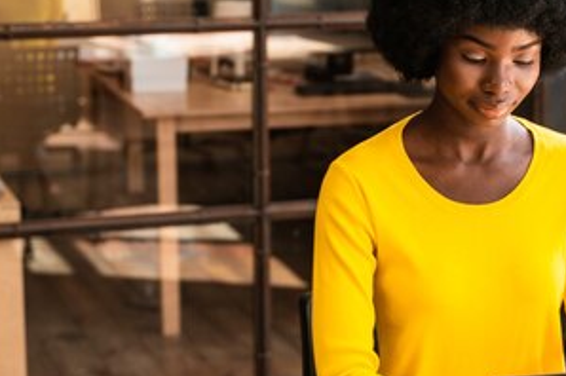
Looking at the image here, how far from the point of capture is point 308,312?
2311 mm

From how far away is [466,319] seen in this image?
222 centimetres

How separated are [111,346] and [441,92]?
1.90 m

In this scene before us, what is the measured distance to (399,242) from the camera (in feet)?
7.16

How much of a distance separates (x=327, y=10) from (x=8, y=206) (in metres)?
0.91

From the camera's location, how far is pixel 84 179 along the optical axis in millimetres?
3826

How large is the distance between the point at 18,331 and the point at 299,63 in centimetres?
94

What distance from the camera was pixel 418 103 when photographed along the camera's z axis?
407cm

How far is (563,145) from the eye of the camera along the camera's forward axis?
7.48 feet

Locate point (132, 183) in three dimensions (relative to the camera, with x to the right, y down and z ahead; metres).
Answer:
(-0.36, -0.01, 3.87)

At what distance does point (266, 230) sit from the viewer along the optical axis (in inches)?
157

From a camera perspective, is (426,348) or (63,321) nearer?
(426,348)

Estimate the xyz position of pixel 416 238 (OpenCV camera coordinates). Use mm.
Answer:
(183, 69, 2185)

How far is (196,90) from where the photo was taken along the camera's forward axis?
3.87 m

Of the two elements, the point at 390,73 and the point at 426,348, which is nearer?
the point at 426,348

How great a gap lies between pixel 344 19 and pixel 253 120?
337mm

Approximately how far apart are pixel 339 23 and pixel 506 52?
1.81m

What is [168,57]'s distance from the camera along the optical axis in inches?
151

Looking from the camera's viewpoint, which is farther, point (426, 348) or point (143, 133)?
point (143, 133)

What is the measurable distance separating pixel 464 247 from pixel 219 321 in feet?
6.21

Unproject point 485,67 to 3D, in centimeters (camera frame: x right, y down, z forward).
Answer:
(27, -16, 216)
